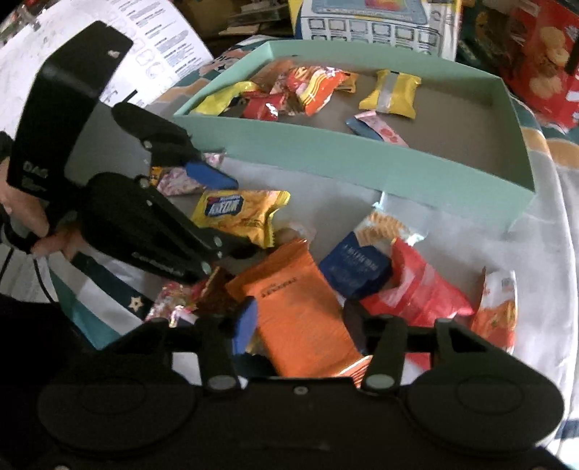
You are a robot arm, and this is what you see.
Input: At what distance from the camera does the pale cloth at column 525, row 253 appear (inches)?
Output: 7.3 inches
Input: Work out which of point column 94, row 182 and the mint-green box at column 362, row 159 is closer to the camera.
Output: Point column 94, row 182
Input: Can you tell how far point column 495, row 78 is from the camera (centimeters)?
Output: 25.4 centimeters
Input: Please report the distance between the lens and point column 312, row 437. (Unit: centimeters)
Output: 4.0 centimeters
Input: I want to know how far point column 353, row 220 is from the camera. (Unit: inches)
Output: 9.1 inches
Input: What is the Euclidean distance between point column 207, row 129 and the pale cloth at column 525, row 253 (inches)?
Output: 13.8 inches
